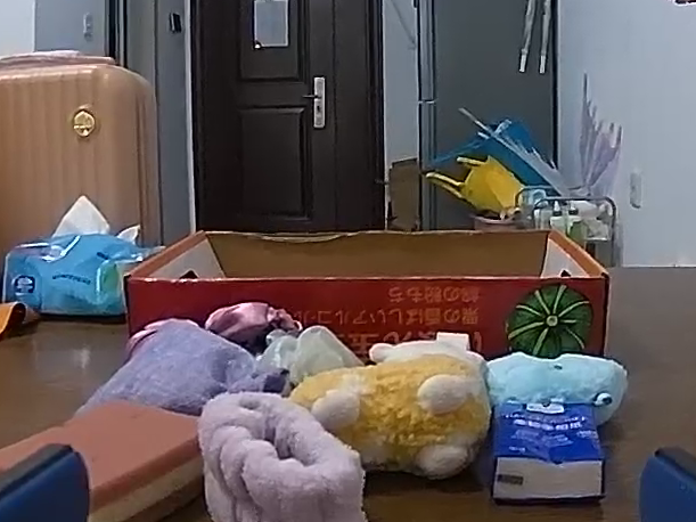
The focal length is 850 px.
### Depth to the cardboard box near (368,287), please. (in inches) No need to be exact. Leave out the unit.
22

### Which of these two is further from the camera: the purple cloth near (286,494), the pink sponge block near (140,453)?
pink sponge block

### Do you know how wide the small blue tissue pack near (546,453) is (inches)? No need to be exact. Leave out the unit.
2

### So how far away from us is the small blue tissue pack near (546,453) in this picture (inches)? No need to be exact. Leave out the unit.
15

